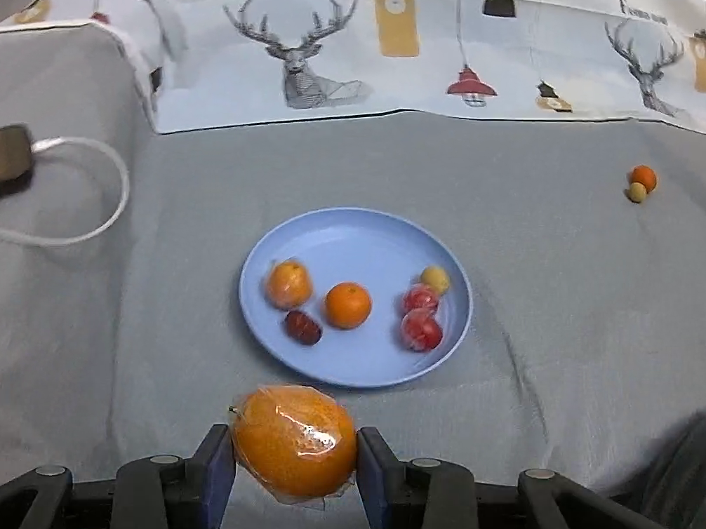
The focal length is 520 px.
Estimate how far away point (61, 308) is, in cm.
33.3
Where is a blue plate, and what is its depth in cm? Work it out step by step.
Position in the image: (313, 365)
Endpoints: (242, 267), (469, 330)
Apparent size = sqrt((469 - 242)**2 + (330 - 267)**2) = 236 px
Physical size ~ 20.3 cm
Distance = focal length * physical size / apparent size = 520 * 20.3 / 236 = 44.7 cm
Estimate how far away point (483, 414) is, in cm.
39.2
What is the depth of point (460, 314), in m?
0.436
